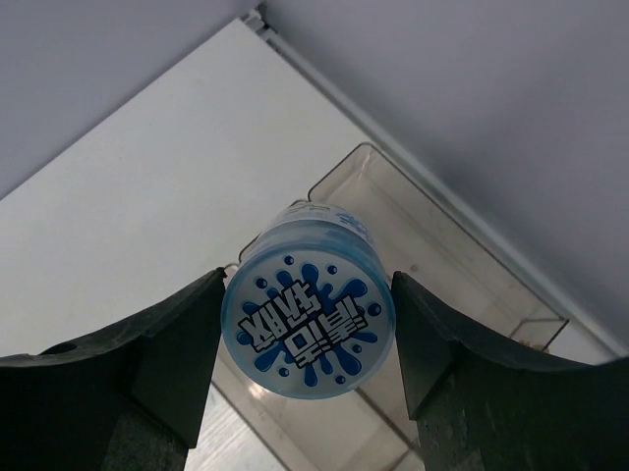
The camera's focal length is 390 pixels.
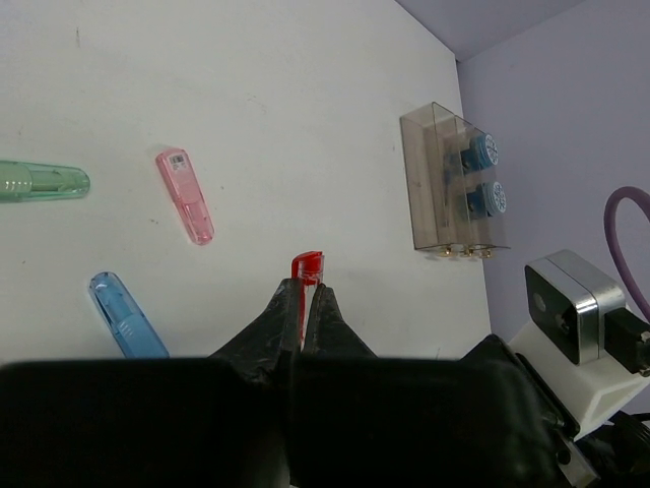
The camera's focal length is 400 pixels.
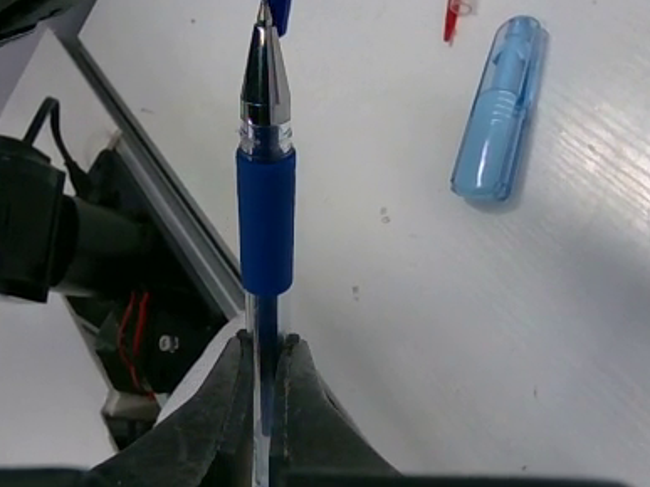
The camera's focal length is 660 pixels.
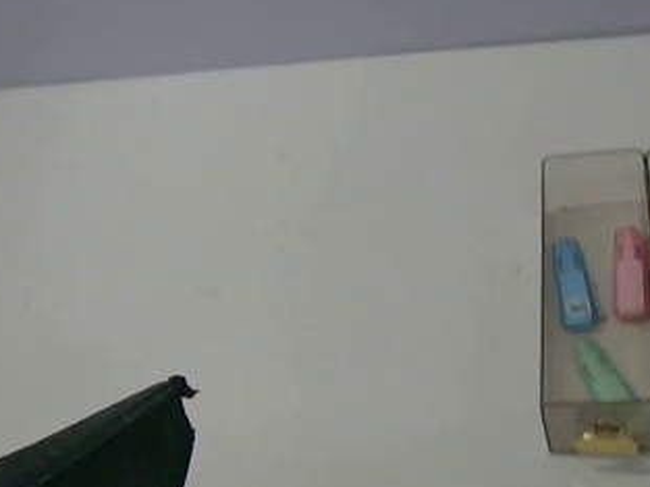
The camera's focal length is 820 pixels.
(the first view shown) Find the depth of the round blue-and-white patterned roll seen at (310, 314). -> About 13.6 centimetres.
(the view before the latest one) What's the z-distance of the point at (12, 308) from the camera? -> Maybe 56.3 centimetres.
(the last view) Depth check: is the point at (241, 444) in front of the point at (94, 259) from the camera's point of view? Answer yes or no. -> Yes.
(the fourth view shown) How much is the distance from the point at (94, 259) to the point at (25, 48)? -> About 33.3 centimetres apart.
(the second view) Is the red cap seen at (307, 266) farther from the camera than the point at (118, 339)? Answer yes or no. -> No.
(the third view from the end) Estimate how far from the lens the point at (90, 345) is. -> Depth: 28.0 centimetres.
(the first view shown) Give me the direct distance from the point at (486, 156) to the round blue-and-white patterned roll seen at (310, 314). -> Roughly 29.0 centimetres in a straight line.
